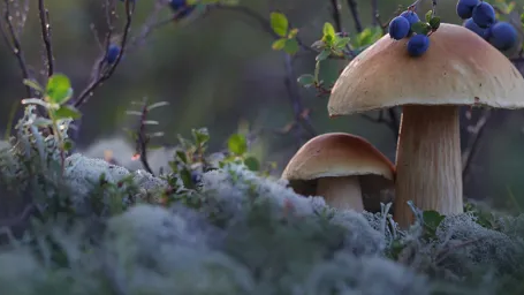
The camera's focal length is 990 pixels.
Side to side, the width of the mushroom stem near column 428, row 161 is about 3 cm.
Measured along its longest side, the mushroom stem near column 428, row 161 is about 5 cm.
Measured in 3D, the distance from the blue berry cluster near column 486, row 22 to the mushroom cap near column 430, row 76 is 4 cm.
